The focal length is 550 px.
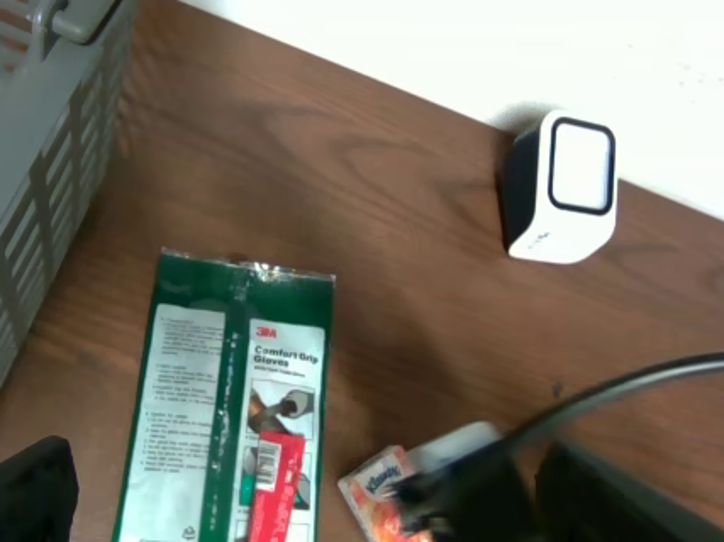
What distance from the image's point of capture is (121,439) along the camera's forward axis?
1.178 ft

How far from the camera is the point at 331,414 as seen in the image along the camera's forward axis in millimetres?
424

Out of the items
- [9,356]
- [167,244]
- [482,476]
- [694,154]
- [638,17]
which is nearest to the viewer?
[482,476]

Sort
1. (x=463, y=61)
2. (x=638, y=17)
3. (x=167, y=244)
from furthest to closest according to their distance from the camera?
(x=463, y=61), (x=638, y=17), (x=167, y=244)

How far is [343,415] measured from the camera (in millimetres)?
427

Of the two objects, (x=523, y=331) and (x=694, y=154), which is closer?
(x=523, y=331)

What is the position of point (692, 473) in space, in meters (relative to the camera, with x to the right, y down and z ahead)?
(0.304, 0.188, 0.540)

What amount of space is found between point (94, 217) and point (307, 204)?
177mm

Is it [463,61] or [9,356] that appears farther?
[463,61]

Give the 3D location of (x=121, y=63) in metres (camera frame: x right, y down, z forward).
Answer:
(-0.141, -0.122, 0.308)

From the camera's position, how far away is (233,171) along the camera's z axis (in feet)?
1.528

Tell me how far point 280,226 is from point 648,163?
42.1 cm

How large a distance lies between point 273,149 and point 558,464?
1.431 feet

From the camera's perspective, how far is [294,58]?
53.8 centimetres

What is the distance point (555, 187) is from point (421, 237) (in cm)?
12.5

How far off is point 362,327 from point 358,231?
8.9 cm

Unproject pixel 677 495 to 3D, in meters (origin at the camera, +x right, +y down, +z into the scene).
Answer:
(0.282, 0.202, 0.523)

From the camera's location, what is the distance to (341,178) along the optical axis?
507 millimetres

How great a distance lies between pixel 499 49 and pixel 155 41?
1.036ft

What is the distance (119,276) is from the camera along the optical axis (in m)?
0.397

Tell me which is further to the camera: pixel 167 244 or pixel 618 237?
pixel 618 237

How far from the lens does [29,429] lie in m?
0.339

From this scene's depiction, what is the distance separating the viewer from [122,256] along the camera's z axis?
40.3cm
